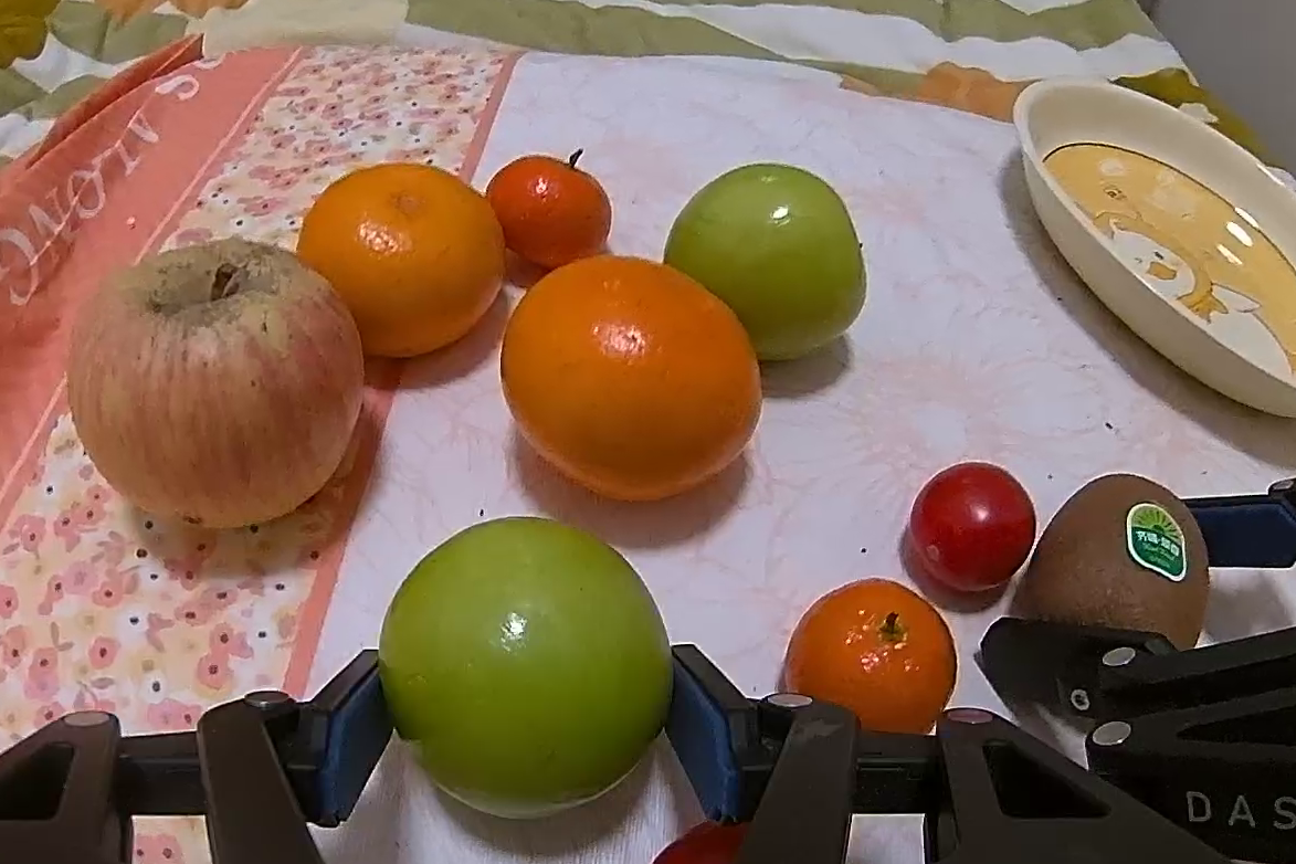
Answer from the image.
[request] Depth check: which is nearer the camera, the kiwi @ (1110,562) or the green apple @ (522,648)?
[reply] The green apple is nearer the lens.
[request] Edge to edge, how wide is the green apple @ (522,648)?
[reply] I'd estimate 4.6 cm.
